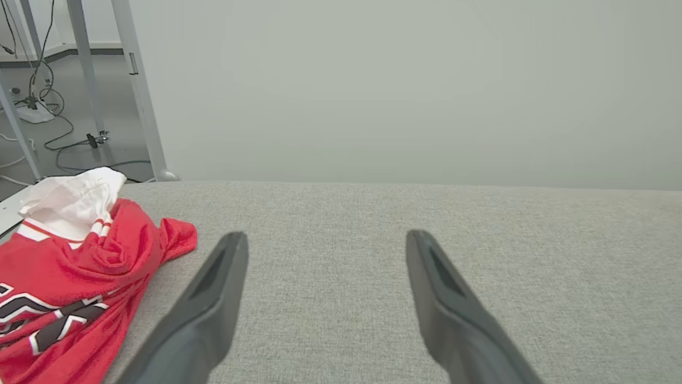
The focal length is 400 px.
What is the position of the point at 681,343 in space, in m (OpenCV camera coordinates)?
(0.222, 0.099, 0.263)

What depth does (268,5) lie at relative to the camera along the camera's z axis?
0.579 meters

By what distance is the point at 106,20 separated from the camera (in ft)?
7.803

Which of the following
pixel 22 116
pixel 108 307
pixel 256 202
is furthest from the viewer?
pixel 22 116

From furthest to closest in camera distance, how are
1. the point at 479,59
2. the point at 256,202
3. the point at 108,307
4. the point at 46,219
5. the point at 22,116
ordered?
the point at 22,116 → the point at 479,59 → the point at 256,202 → the point at 46,219 → the point at 108,307

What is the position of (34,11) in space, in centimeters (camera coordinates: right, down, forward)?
(-172.1, -102.6, 213.4)

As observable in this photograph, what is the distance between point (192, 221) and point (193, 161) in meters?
0.374

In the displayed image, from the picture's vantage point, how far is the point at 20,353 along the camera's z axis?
198 mm

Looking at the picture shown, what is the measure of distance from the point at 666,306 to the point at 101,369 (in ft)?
1.259

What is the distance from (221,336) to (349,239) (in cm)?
27.4

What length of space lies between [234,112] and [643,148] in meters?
0.652

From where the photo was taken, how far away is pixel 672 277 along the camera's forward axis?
0.321 metres

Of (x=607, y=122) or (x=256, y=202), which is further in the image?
(x=607, y=122)

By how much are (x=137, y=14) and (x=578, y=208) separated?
64.1 centimetres

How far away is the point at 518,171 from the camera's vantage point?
0.687 m

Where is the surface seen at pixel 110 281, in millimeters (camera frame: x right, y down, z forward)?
(-146, 56, 238)

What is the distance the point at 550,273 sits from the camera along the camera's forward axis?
1.050 feet

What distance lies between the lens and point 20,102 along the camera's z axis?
1.730 meters

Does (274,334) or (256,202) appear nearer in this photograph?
(274,334)

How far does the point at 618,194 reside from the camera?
18.39 inches

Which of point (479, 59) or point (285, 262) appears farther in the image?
point (479, 59)

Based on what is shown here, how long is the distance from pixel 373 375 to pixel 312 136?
1.608ft

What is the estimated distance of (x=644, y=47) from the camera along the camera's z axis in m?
0.582
